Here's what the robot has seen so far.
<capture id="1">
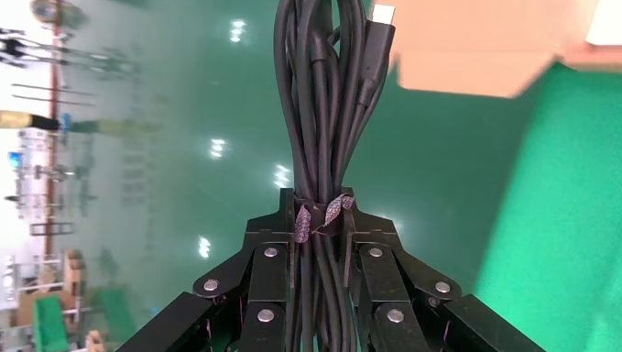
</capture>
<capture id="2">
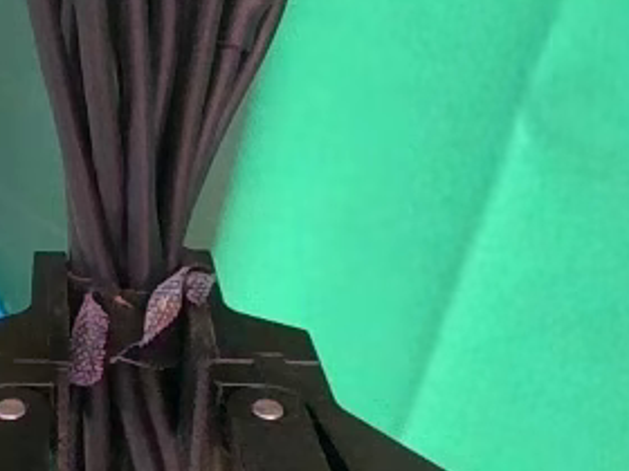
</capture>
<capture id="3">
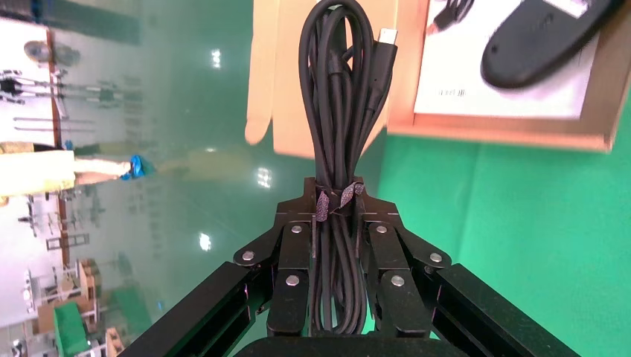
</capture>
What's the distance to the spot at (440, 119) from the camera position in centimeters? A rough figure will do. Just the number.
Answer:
32
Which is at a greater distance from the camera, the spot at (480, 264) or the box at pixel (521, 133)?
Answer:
spot at (480, 264)
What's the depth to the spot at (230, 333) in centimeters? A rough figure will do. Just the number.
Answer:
10
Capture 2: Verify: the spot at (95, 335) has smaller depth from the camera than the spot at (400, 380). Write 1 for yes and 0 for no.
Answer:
1
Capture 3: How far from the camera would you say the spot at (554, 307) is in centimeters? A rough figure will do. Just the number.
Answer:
28
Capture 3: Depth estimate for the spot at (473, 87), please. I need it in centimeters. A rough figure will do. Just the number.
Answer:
30
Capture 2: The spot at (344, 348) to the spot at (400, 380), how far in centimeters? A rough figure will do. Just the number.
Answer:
3
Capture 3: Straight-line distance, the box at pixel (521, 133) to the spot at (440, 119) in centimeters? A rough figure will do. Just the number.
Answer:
7
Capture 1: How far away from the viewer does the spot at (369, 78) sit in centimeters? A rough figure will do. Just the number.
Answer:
15
